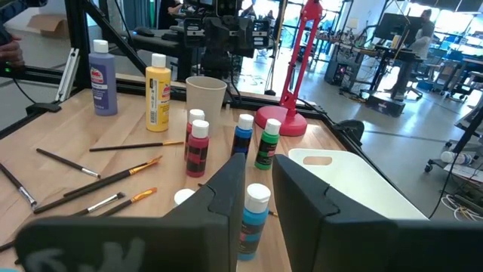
Out of the red paint bottle @ (x=198, y=140) and the white cap @ (x=259, y=193), which is closer in?
Answer: The white cap
How wide is the yellow bottle @ (x=158, y=72), so I know how far to open the claw? I need it in mm. A rough figure will do. Write numbers in words.
Answer: Forty-five millimetres
Estimate the red paint bottle @ (x=198, y=140)'s real width, not how big it looks in the image. I need it in mm. A rough figure will do. Write numbers in words.
Answer: Thirty-one millimetres
Does the blue bottle @ (x=255, y=211) or the yellow bottle @ (x=158, y=72) sit farther from the camera?
Answer: The yellow bottle
